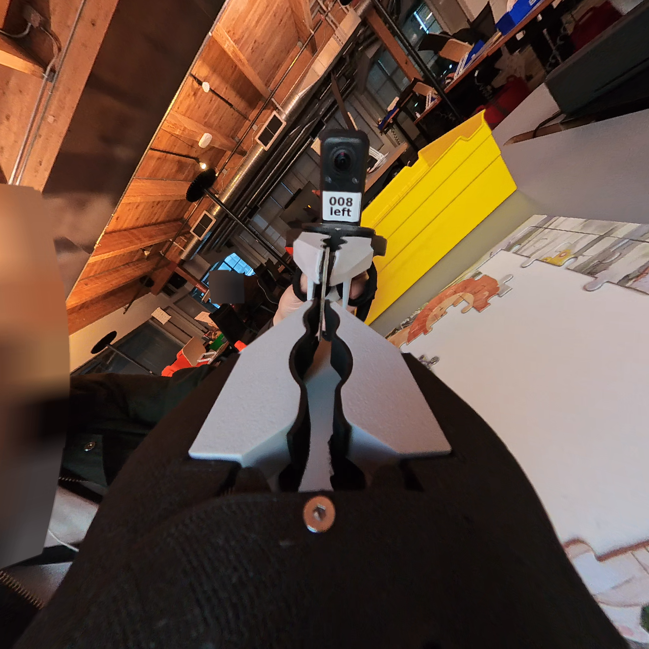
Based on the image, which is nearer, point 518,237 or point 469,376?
point 469,376

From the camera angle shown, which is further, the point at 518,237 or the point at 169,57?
the point at 169,57

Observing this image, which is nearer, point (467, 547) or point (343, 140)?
point (467, 547)

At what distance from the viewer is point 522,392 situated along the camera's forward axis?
0.166m

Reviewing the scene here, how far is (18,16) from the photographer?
2063 millimetres

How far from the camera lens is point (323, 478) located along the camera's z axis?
0.833ft

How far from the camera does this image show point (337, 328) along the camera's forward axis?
109mm

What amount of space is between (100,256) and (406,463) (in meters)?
5.613

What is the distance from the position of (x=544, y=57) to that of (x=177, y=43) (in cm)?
287.0

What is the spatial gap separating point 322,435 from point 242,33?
5.981 m

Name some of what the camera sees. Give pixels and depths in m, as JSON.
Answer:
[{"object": "yellow plastic bin", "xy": [434, 210], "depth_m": 0.343}]

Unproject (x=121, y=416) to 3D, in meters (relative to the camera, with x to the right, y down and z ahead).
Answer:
(-0.299, 0.136, 0.402)

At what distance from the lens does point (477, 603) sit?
0.040 meters

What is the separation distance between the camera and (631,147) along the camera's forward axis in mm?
238

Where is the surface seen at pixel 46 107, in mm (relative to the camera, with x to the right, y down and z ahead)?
(-2332, -1816, 2281)

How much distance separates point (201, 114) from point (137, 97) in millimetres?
2893

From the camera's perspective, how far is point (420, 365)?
90mm

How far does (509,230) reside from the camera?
295 mm
